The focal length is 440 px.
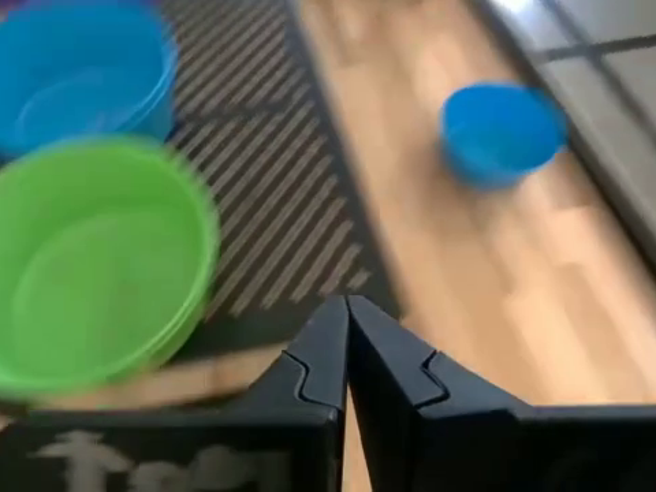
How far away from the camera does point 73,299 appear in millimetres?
212

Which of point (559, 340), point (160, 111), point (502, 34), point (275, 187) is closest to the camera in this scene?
point (160, 111)

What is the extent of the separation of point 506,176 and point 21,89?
0.39 meters

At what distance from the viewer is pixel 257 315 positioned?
0.748ft

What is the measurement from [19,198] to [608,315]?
444 millimetres

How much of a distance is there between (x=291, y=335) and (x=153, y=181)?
102 mm

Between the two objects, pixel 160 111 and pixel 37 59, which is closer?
pixel 160 111

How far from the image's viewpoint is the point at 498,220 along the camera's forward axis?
44.3 centimetres

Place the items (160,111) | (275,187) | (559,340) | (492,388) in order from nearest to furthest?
(492,388)
(160,111)
(275,187)
(559,340)

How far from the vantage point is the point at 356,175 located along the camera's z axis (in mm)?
272

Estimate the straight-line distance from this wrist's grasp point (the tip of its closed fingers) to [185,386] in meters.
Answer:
0.14

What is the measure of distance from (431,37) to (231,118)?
388mm

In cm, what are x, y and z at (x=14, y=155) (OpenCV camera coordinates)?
(-15.7, -4.5, 21.6)

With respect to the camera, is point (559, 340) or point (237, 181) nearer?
point (237, 181)

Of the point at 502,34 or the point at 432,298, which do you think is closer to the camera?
the point at 432,298

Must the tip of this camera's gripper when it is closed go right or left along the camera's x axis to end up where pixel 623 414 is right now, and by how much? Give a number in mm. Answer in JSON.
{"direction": "right", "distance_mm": 17}

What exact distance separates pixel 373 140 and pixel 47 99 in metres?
0.31

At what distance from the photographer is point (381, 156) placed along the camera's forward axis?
1.565 feet

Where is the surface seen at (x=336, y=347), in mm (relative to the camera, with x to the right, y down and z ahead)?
(1, 18, 78)

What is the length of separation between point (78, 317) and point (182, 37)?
0.744 feet

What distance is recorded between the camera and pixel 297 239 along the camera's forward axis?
250 millimetres

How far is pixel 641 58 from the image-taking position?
6.164 feet

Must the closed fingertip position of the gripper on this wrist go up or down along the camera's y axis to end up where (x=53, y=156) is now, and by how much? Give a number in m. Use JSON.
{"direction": "up", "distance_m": 0.060}

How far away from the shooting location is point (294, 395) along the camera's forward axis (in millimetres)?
61

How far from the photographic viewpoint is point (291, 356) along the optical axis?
0.243 ft

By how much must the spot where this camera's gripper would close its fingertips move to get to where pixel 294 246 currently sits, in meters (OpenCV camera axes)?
(-0.026, -0.018, 0.139)

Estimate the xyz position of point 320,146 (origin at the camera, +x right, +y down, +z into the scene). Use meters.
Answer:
(-0.005, -0.063, 0.283)
